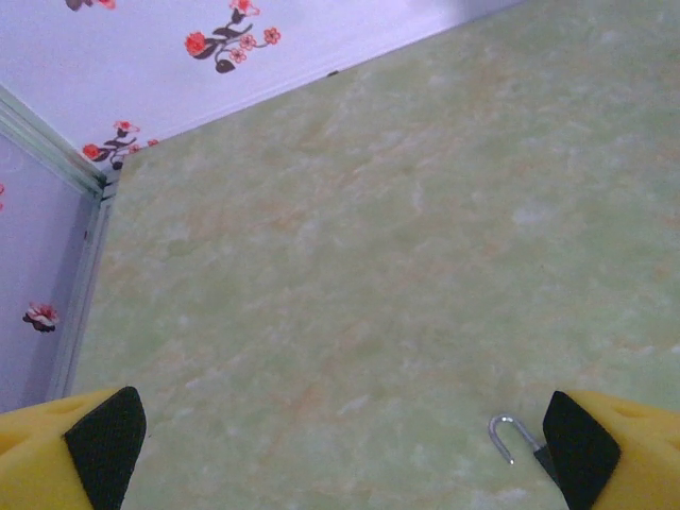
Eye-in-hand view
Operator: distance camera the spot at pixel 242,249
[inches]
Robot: 17.9 inches
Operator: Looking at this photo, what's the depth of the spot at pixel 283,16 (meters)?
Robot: 0.501 meters
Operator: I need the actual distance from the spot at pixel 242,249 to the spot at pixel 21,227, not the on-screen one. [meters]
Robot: 0.311 meters
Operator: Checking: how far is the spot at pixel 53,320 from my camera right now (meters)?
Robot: 0.534 meters
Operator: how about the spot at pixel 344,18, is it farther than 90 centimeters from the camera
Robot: no
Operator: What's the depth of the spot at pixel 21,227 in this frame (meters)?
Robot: 0.528 meters
